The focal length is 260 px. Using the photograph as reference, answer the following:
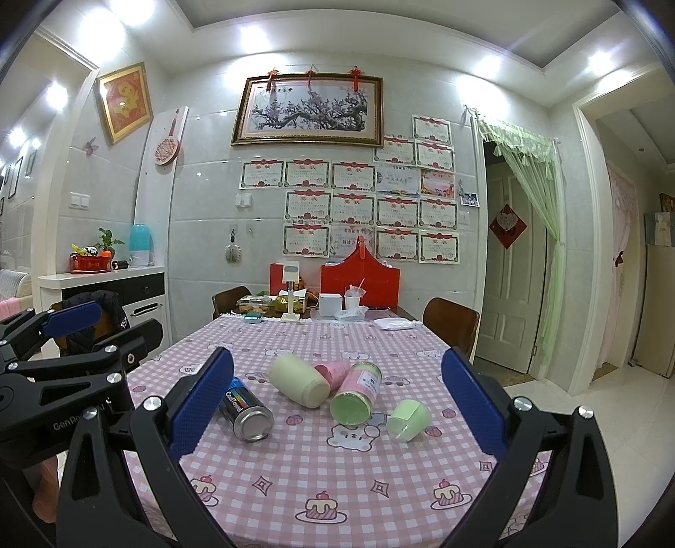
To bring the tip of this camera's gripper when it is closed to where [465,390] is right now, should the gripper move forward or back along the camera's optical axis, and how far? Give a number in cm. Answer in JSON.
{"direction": "back", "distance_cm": 4.1}

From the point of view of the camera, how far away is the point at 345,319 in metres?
1.025

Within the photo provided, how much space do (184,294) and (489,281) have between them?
102.00 inches

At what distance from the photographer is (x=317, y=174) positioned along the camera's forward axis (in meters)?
1.473

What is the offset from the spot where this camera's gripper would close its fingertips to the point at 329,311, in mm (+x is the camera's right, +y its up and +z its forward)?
(-30, -119, 992)

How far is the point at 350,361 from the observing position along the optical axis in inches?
25.35

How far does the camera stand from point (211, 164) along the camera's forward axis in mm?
1452

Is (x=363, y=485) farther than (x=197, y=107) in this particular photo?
No

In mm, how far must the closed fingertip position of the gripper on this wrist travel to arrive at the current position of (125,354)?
111

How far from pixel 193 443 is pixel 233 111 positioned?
1.910 metres

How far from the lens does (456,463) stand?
10.28 inches

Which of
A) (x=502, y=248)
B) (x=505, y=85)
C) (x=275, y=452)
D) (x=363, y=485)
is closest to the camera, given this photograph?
(x=363, y=485)

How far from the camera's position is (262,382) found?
1.647 ft

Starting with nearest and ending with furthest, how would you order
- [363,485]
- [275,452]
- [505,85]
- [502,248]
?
1. [363,485]
2. [275,452]
3. [505,85]
4. [502,248]

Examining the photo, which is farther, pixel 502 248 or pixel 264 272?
pixel 502 248

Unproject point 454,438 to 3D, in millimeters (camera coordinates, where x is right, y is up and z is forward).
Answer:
(185, -256, 319)

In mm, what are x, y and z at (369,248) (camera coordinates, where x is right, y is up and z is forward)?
(197, 156, 1512)

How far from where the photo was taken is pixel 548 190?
4.810 feet

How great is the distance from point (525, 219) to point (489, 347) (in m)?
1.260

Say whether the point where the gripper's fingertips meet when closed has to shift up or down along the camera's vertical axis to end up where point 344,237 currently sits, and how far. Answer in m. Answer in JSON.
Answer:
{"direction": "up", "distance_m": 0.255}

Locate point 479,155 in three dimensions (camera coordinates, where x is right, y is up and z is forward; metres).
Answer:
(0.993, 0.830, 1.469)

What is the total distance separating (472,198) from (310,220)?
1.062 metres

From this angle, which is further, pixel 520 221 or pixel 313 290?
pixel 520 221

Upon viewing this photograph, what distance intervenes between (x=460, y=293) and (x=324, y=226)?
95.1 cm

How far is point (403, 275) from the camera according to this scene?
1.528m

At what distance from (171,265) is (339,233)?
1.132 m

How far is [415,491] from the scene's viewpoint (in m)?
0.222
